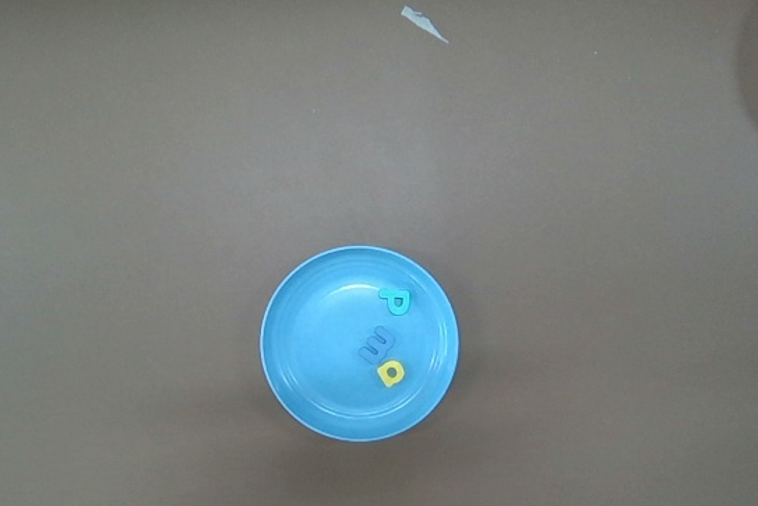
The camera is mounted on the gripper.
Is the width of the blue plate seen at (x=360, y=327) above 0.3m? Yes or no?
No.
